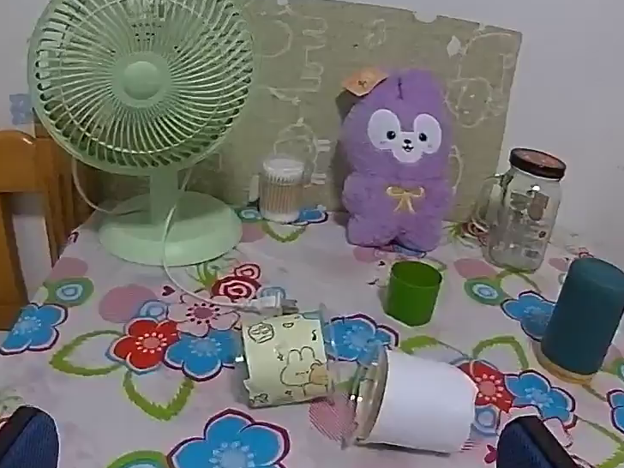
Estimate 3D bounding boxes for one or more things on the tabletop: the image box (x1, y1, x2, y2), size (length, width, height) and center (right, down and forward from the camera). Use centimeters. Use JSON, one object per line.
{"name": "white cylindrical container", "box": [355, 350, 477, 453], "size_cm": [7.6, 5.1, 6.9], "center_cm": [7.3, 12.3, 35.2]}
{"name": "cotton swab container", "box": [234, 306, 347, 407], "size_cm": [7.7, 4.0, 6.7], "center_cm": [-1.8, 10.1, 38.0]}

